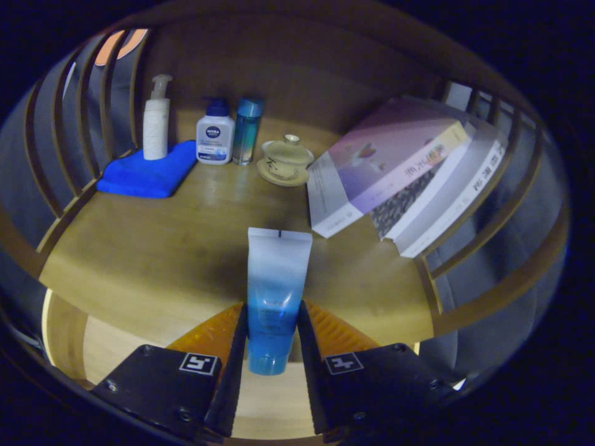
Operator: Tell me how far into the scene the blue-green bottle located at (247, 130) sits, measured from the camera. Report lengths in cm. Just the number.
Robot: 26.2
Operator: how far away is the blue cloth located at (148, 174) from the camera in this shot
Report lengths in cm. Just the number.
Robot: 20.2
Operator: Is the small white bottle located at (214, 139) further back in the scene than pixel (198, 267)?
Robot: yes
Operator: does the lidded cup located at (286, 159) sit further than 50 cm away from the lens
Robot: no
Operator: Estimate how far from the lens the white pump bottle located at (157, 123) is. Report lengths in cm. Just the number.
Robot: 20.8
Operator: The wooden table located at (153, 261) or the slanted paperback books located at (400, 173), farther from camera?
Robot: slanted paperback books
